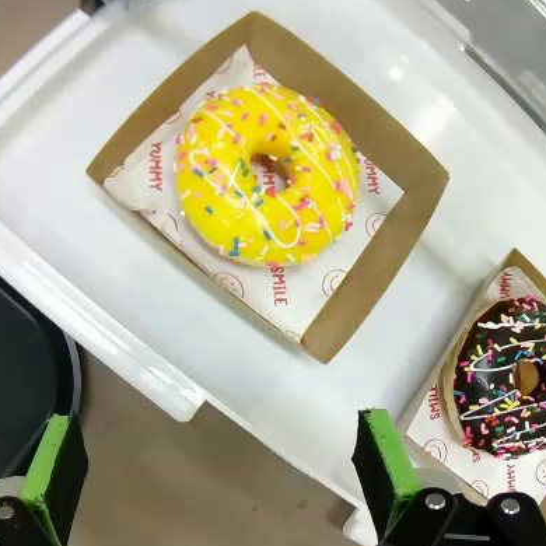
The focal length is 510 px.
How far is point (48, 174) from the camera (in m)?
0.239
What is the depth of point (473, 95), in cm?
31.9
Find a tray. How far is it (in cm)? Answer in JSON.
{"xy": [116, 289], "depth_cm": 23.9}
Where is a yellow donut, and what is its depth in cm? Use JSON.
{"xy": [259, 226], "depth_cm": 22.7}
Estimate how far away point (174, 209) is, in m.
0.247
